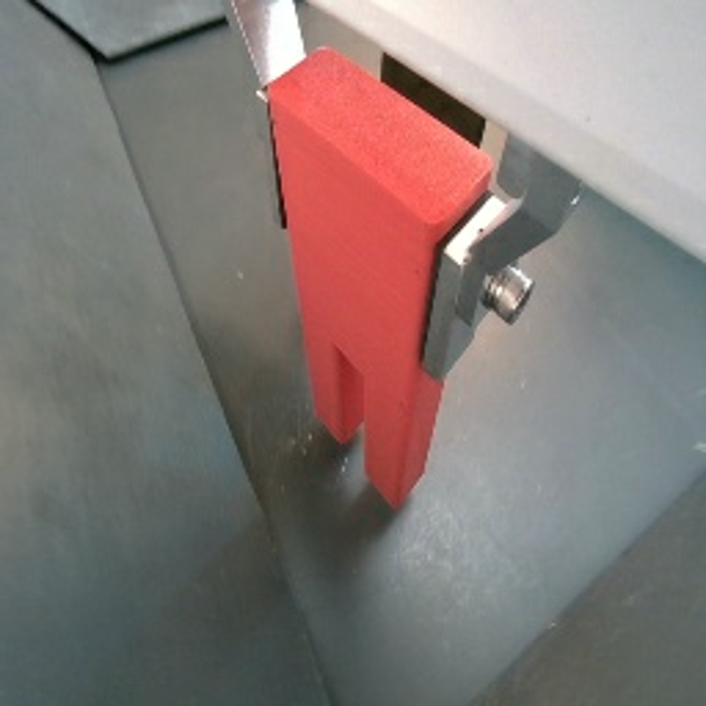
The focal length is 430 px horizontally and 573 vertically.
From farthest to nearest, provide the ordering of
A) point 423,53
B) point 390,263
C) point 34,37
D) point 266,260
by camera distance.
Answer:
point 34,37 > point 266,260 > point 390,263 > point 423,53

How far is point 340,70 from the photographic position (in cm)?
12.9

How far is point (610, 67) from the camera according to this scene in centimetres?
6.1

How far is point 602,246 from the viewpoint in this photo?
328 millimetres

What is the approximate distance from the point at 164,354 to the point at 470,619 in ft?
0.654

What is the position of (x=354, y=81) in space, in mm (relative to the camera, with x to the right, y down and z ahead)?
(3, -60, 127)

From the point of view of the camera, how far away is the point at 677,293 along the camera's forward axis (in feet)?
1.014

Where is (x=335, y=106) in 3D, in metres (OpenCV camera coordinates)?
(-0.003, -0.053, 0.122)

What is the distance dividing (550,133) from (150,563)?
0.588 feet

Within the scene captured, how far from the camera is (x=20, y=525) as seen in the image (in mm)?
153

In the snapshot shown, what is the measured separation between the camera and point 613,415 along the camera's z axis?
268mm

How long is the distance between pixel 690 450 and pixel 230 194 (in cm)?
34.6

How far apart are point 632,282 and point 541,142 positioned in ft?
0.982

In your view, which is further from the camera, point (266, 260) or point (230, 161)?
point (230, 161)

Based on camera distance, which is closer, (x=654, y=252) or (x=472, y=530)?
(x=472, y=530)

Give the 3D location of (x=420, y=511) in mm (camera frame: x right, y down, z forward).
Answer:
(43, 67, 242)

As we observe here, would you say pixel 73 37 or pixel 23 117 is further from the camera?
pixel 73 37

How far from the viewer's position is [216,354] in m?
0.285

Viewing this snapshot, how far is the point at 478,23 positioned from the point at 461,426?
21.2cm

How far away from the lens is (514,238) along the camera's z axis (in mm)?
98

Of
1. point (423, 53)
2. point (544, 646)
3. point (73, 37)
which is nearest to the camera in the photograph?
point (423, 53)

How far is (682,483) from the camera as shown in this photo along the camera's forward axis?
24.9 centimetres

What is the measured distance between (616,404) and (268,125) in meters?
0.251
